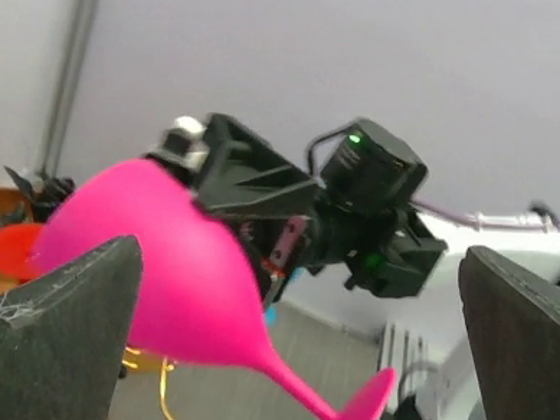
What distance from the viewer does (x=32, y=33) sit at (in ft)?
2.859

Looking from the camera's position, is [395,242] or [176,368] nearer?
[395,242]

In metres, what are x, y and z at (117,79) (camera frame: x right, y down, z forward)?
(-0.287, -0.231, 1.001)

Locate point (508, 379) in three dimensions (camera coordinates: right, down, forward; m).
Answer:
(0.046, 0.034, 0.113)

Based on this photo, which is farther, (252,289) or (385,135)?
(385,135)

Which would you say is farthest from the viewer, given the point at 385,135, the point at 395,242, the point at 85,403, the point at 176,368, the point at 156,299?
the point at 176,368

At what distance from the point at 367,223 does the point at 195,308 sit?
0.217 metres

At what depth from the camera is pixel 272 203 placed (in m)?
0.312

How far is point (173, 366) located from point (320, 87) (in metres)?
0.488

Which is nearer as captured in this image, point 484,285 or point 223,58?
point 484,285

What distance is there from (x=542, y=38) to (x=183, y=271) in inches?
29.24

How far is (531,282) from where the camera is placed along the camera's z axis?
4.32 inches

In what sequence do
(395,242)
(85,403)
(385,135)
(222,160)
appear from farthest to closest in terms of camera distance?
(395,242) > (385,135) > (222,160) > (85,403)

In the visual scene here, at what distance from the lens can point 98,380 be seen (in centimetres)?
12.4

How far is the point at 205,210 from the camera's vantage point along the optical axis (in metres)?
0.276

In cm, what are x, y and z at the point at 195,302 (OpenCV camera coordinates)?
(-3.9, 4.3, 26.5)

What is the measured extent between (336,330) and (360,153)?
2.260ft

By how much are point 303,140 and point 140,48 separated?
0.320 m

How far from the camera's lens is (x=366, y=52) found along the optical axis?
2.868 feet

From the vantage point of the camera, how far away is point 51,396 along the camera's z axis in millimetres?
101

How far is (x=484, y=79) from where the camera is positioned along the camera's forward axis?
84.7 cm

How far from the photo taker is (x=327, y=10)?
859mm

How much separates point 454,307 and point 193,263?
2.884ft
